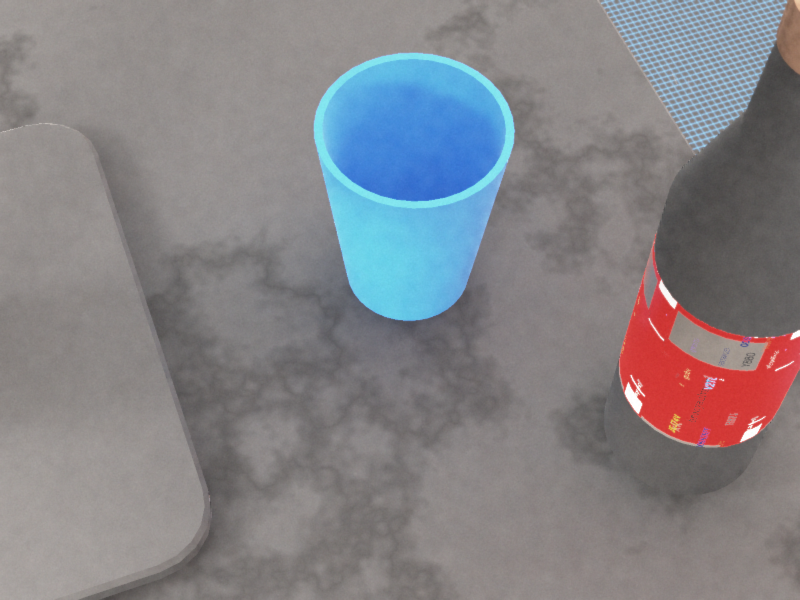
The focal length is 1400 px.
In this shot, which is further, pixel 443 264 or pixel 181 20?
pixel 181 20

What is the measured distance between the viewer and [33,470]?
1.709ft

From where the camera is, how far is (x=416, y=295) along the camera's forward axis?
551mm

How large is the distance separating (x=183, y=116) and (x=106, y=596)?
8.91 inches

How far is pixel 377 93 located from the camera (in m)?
0.536

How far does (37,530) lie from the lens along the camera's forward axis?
508 mm

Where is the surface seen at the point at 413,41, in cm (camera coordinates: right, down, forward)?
(0.6, -12.1, 65.5)

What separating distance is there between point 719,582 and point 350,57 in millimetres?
291

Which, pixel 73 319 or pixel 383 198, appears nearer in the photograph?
pixel 383 198

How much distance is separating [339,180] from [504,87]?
17.1 cm

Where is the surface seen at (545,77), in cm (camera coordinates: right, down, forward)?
(6.7, -10.2, 64.5)

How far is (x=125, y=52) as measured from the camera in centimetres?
64.8

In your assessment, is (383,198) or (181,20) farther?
(181,20)

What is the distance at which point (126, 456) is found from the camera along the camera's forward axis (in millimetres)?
525

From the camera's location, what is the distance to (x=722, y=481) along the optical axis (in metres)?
0.527

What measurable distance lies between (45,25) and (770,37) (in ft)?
3.831

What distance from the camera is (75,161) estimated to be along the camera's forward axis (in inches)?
23.62

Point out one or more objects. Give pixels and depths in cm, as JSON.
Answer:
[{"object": "cup", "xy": [412, 156], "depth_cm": 56.6}]
